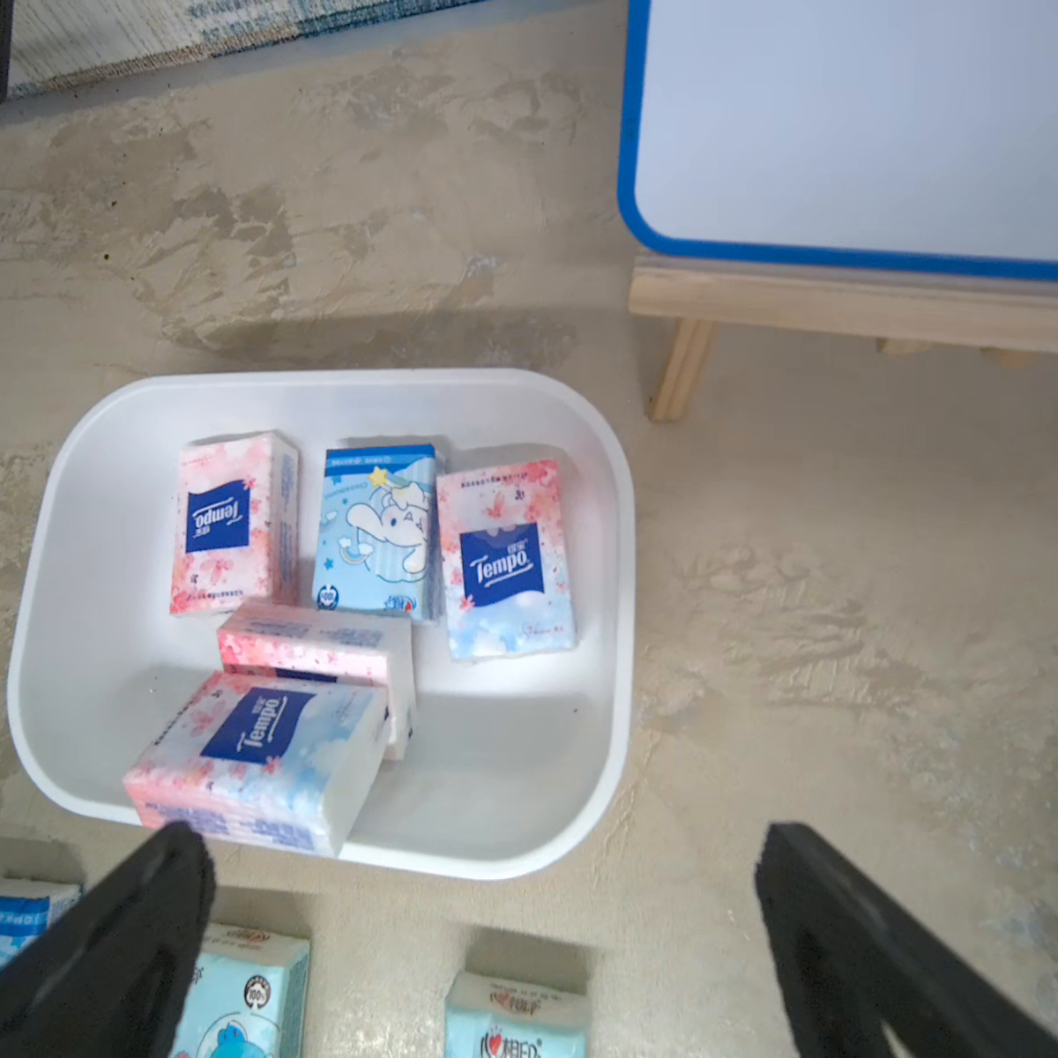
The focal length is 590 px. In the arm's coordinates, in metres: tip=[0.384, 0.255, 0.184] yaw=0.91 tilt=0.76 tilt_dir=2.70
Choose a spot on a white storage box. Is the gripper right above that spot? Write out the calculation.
White storage box: pixel (96, 644)
Where the gripper would land: (562, 763)
Offset right in the image ≈ -0.211 m
Offset up in the image ≈ 0.045 m
Image right, in the arm's axes = (cos(yaw), sin(yaw)) = (cos(0.91), sin(0.91)) = (0.614, 0.790)
Image up, in the arm's axes = (-sin(yaw), cos(yaw)) = (-0.790, 0.614)
Move = offset right · image right + offset up · image up = -0.211 · (0.614, 0.790) + 0.045 · (-0.790, 0.614) = (-0.165, -0.139) m
Goal = tip + move = (0.384, 0.255) + (-0.165, -0.139) = (0.219, 0.116) m
Distance to move = √((-0.165)² + (-0.139)²) = 0.216 m
Lined up (within 0.02 m)? 0.216 ≥ 0.02, so no
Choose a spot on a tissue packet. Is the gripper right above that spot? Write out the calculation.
Tissue packet: pixel (502, 509)
Where the gripper would land: (562, 763)
Offset right in the image ≈ -0.021 m
Offset up in the image ≈ 0.095 m
Image right, in the arm's axes = (cos(yaw), sin(yaw)) = (cos(0.91), sin(0.91)) = (0.614, 0.790)
Image up, in the arm's axes = (-sin(yaw), cos(yaw)) = (-0.790, 0.614)
Move = offset right · image right + offset up · image up = -0.021 · (0.614, 0.790) + 0.095 · (-0.790, 0.614) = (-0.088, 0.042) m
Goal = tip + move = (0.384, 0.255) + (-0.088, 0.042) = (0.296, 0.297) m
Distance to move = √((-0.088)² + 0.042²) = 0.098 m
Lined up (within 0.02 m)? 0.098 ≥ 0.02, so no
